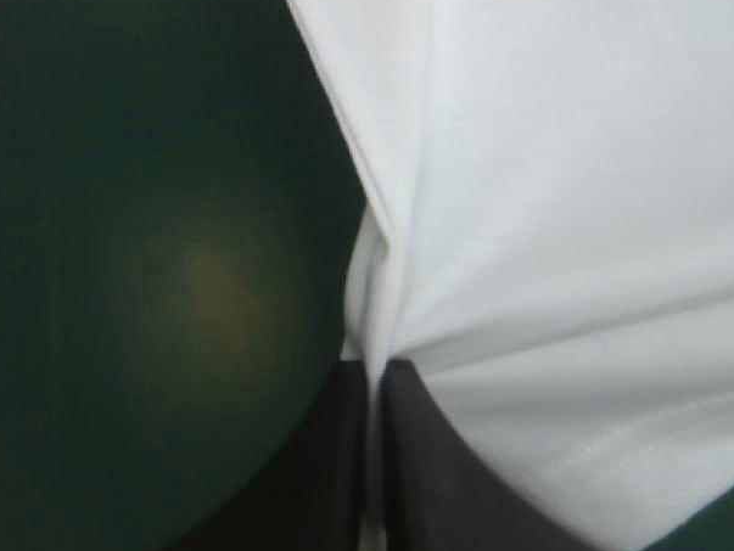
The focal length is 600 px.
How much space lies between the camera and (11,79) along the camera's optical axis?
254 millimetres

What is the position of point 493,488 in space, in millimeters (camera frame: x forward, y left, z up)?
(76, -16, -26)

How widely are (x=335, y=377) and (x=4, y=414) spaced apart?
0.765 ft

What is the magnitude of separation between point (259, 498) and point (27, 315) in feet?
0.782

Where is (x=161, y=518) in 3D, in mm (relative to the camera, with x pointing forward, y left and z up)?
(272, 90, -106)

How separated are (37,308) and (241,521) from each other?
23.8cm

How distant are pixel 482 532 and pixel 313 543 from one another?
1.8 centimetres

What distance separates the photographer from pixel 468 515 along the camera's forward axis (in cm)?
6.9

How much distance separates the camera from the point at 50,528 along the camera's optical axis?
280 millimetres

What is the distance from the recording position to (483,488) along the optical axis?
0.248 ft

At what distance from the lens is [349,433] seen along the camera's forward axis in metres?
0.090

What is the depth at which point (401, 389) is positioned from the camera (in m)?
0.102

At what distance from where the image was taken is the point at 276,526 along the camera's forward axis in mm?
67

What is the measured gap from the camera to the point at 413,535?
0.215ft

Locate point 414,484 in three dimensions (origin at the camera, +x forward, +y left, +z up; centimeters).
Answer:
(7.7, -0.6, -2.6)

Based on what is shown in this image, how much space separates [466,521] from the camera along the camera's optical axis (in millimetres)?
68
